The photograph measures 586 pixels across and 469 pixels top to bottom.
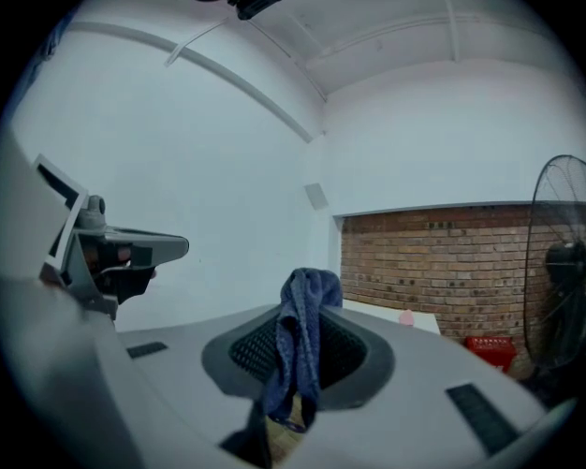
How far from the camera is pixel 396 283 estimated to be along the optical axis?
86.7 cm

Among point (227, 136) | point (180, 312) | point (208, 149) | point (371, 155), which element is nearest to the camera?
point (180, 312)

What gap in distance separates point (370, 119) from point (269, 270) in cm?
154.0

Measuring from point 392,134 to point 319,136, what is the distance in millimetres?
632

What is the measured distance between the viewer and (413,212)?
84.7 cm

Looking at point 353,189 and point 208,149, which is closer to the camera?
point 208,149

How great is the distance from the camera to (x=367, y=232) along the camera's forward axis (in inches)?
42.58

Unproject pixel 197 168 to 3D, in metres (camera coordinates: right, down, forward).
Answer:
(-0.455, -0.308, 0.566)

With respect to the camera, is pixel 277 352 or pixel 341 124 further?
pixel 341 124

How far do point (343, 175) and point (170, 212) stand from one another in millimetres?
1208

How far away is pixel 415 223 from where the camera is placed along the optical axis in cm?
83.2

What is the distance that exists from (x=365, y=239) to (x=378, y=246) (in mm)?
125

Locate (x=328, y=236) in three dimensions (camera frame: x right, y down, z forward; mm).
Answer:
(280, 15, 1106)

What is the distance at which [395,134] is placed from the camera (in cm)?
82.7

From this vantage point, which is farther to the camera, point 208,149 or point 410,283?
point 410,283

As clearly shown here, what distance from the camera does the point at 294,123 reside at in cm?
102.0

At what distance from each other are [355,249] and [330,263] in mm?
246

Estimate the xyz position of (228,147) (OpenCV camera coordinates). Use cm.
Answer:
(-35.9, -48.2, 68.0)

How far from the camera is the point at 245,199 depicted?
75.9 centimetres

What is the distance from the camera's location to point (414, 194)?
29.16 inches

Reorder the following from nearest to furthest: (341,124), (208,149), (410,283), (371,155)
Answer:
1. (208,149)
2. (410,283)
3. (371,155)
4. (341,124)

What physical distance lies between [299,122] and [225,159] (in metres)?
0.795

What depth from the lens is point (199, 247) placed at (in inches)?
22.64
